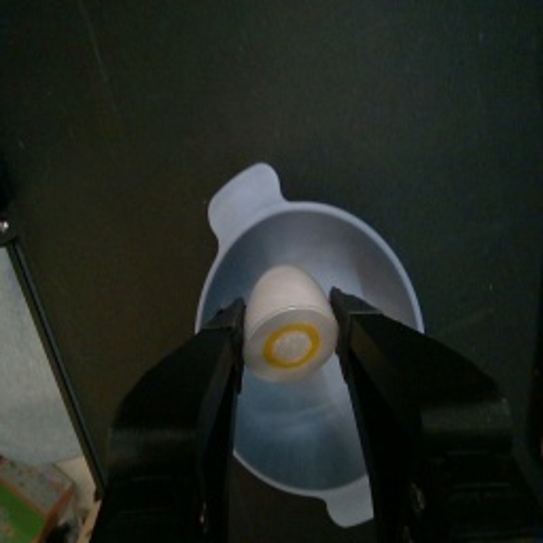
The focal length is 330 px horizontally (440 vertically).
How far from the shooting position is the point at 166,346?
0.836 feet

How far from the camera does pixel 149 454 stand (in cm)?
6.0

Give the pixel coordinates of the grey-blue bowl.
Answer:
(361, 266)

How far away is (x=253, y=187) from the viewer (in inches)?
8.96

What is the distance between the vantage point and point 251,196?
22.8cm
